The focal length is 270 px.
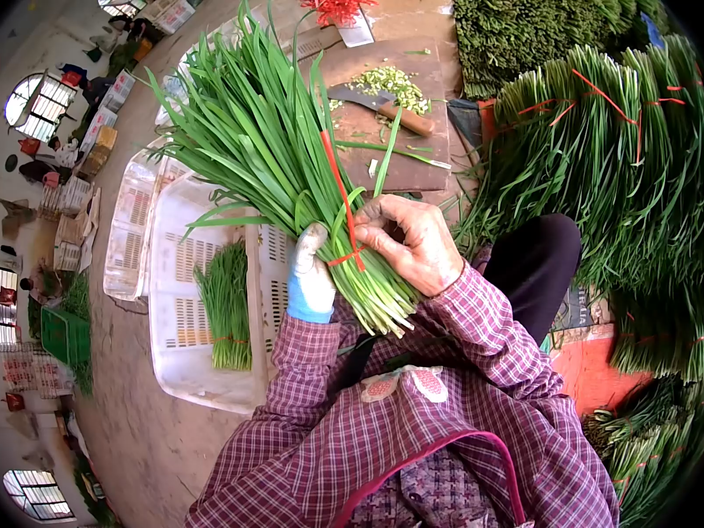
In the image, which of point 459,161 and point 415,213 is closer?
point 415,213

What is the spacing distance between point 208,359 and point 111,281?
0.660 metres

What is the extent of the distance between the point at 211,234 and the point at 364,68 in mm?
833

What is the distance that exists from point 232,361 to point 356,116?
845mm

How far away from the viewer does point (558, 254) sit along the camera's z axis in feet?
0.971

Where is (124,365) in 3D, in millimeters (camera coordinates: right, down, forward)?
(-1545, 718, 1256)

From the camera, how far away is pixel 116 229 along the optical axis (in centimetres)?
92.7

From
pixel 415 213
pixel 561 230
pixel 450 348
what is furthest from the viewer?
pixel 450 348

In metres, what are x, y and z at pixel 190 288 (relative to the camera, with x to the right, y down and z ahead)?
(-0.579, 0.091, 0.847)

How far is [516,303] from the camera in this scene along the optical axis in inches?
13.14

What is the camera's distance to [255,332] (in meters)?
0.537

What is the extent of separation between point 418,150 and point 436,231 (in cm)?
25.6

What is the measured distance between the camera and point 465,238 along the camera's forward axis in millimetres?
732

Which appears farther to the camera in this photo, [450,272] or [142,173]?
[142,173]

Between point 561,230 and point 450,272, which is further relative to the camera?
point 561,230

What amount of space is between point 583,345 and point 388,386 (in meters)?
0.731

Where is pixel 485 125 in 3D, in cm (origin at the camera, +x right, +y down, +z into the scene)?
(45.4, -45.9, 74.1)

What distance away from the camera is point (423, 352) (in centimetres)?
40.7

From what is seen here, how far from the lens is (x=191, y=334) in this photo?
2.682 feet

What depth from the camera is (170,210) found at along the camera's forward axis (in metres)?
0.787

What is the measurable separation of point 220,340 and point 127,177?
0.950 m

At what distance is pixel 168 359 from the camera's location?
2.252 feet

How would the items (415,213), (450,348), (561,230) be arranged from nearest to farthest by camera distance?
(415,213)
(561,230)
(450,348)
